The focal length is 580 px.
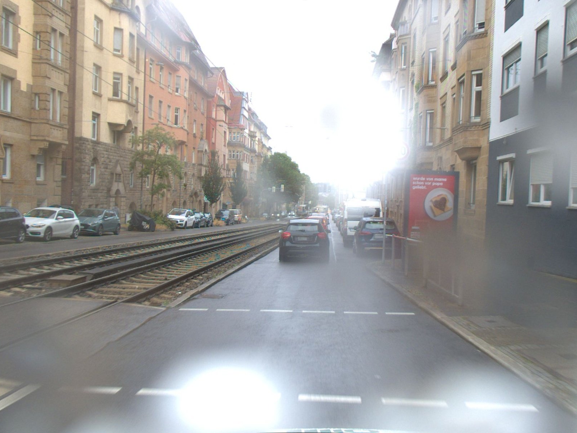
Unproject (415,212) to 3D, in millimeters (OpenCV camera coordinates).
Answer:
(3348, -100, 15195)

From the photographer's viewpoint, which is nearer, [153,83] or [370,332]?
[370,332]

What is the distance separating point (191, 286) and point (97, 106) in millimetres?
33310

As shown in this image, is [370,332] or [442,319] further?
[442,319]

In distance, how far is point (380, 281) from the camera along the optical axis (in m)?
13.4

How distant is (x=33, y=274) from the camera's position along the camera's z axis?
12.8 m

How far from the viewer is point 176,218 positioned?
50411 millimetres

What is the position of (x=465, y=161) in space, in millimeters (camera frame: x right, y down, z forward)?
(7707, -2295, 25105)

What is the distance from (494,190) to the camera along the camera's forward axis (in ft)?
66.9

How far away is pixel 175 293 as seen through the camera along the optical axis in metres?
11.7

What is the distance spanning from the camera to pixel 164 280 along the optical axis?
14.2 metres

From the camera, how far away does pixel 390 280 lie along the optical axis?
12942mm

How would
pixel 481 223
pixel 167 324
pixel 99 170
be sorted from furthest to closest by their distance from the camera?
pixel 99 170 → pixel 481 223 → pixel 167 324

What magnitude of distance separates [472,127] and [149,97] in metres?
38.6

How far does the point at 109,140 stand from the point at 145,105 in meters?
9.23

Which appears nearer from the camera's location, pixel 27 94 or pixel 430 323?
pixel 430 323

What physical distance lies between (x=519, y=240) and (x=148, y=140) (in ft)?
113

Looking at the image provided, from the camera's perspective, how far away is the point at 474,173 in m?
24.6

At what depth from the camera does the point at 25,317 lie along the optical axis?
26.1 feet

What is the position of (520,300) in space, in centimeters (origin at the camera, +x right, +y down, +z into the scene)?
(388, 133, 966)

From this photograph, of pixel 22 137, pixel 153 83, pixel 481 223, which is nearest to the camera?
pixel 481 223

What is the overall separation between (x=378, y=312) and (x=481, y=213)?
14.5 meters

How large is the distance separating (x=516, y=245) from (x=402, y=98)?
96.5 ft
